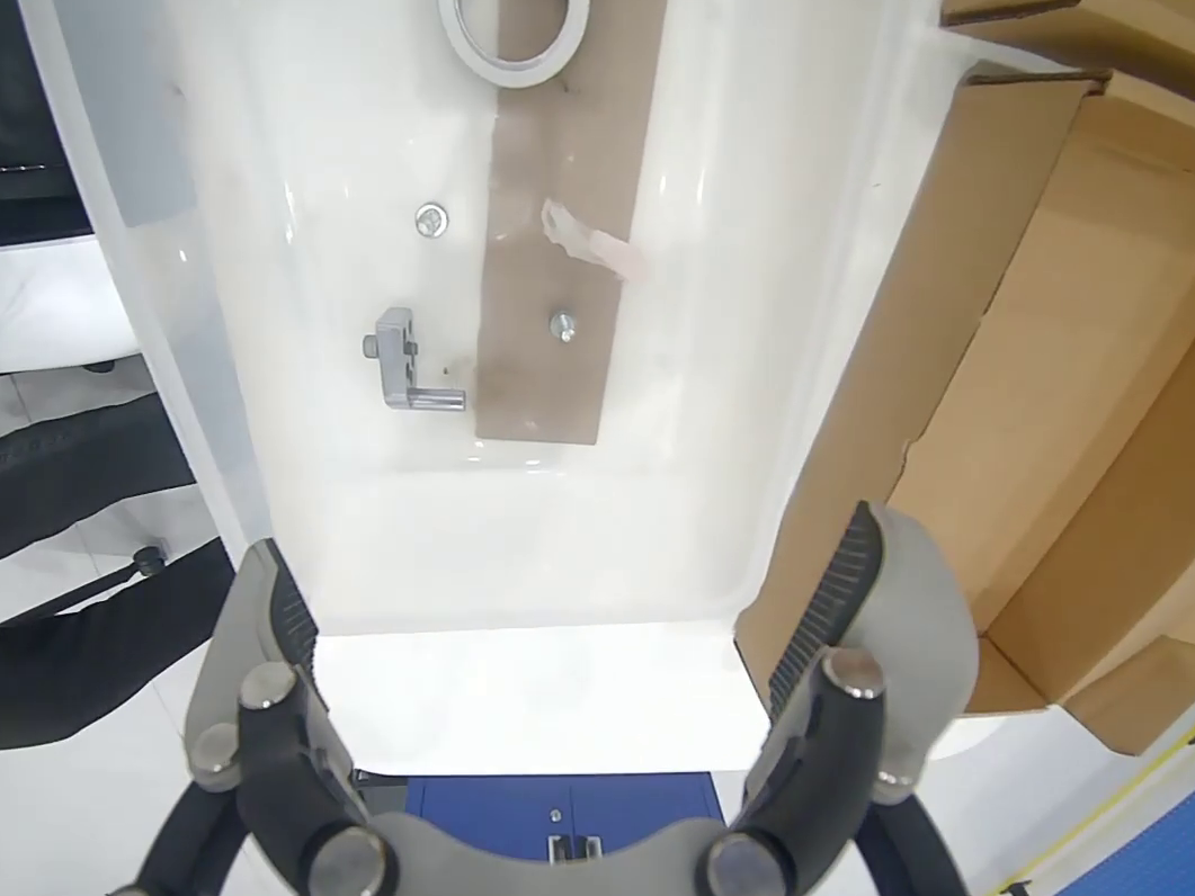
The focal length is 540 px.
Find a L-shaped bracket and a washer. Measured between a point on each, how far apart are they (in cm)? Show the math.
L-shaped bracket: at (399, 360), depth ≈ 23.5 cm
Washer: at (431, 218), depth ≈ 21.5 cm
Offset in the image plane ≈ 5.5 cm
Depth offset = 23.5 − 21.5 = 2.0 cm
Distance = √(offset in the image plane² + depth offset²) = √(5.5² + 2.0²) = 5.9 cm
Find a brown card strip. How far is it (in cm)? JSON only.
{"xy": [579, 98], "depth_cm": 19.7}
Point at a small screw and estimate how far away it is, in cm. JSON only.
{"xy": [563, 324], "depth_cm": 24.1}
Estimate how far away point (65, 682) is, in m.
0.721
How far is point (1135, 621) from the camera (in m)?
0.306
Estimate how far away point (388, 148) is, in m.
0.199
